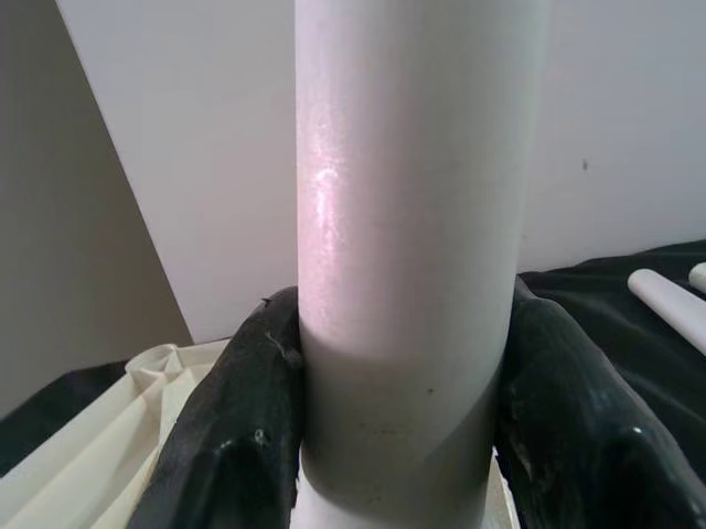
Of the surface at (504, 153) and the surface at (619, 303), the more distant from the viewpoint is the surface at (619, 303).
Measured point to point, the surface at (307, 93) and the surface at (504, 153) are 29 mm apart.
The surface at (530, 35) and the surface at (501, 263) are 31 mm apart.
Between the surface at (530, 35) and the surface at (606, 246), the one closer to the camera is the surface at (530, 35).
The surface at (501, 263) is at a depth of 65 mm.
